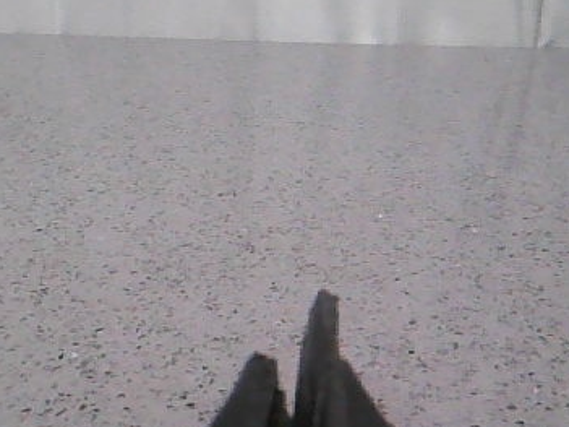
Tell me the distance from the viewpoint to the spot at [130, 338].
28.1 centimetres
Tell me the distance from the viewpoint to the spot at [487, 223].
37.2 centimetres
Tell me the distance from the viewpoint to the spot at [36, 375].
26.1 centimetres
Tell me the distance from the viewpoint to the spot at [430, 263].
33.4 centimetres
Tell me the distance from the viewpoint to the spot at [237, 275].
32.3 centimetres
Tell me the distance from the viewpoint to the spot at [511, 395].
25.1 centimetres
